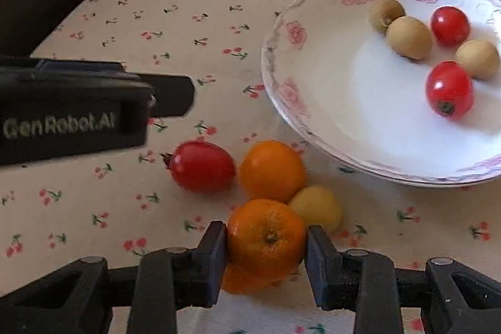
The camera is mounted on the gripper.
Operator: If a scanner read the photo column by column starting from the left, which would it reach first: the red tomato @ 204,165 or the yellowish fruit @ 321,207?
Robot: The red tomato.
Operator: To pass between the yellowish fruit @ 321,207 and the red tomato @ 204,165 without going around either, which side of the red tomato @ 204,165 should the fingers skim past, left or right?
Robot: Right.
